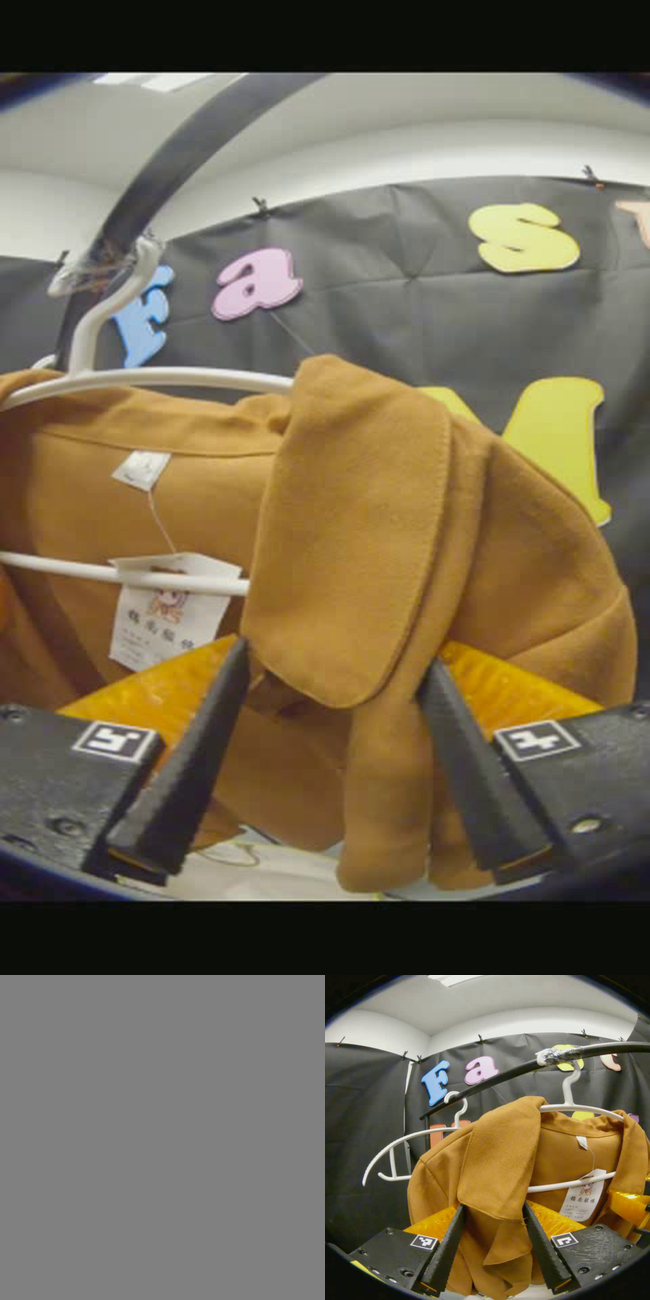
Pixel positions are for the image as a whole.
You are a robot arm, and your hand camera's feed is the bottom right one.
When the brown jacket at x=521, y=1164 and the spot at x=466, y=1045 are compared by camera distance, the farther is the spot at x=466, y=1045.
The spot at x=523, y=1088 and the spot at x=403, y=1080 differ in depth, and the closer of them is the spot at x=523, y=1088.
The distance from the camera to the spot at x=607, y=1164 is 13 centimeters.
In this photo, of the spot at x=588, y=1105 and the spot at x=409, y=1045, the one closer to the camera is the spot at x=588, y=1105.
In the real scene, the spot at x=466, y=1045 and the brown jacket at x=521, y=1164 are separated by 106 centimeters, point to point.
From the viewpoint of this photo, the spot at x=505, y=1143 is 12 centimeters away.
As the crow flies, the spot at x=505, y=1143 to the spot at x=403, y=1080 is 106 centimeters.
